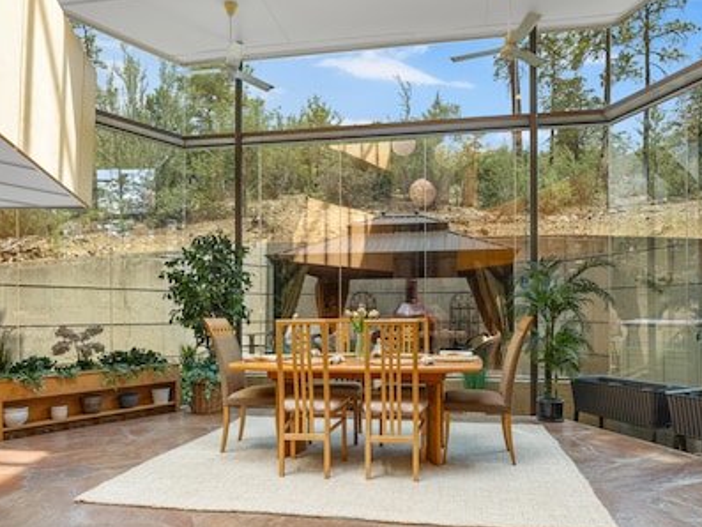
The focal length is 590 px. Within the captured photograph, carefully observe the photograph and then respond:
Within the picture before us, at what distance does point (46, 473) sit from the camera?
4135 millimetres

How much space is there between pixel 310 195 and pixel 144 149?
81.0 inches

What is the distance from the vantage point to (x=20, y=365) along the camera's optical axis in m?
5.67

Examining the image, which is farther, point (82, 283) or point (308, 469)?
point (82, 283)

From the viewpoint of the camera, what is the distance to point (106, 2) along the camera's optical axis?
238 inches

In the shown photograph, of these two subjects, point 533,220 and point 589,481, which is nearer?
point 589,481

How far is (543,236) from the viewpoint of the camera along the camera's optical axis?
261 inches

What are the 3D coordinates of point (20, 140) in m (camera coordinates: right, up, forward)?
(-1.93, 0.71, 3.60)

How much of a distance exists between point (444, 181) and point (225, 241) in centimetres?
267

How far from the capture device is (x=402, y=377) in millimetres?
3962

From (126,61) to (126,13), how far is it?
1092 millimetres

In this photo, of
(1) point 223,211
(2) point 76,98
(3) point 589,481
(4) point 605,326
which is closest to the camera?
(3) point 589,481

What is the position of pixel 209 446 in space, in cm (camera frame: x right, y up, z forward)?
(-116, -151, 479)

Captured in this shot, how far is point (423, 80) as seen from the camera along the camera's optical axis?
7231mm

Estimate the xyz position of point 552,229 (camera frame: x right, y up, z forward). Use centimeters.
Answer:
(230, 38, 661)

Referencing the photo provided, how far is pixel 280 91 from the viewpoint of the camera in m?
7.65

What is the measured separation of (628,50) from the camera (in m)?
6.33

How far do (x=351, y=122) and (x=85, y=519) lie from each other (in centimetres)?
542

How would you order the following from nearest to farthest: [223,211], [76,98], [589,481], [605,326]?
[589,481] < [76,98] < [605,326] < [223,211]

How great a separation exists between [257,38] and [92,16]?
1.67 meters

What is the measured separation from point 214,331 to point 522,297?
3.11 meters

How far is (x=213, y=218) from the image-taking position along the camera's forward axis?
24.9 ft

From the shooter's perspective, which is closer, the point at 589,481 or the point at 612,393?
the point at 589,481
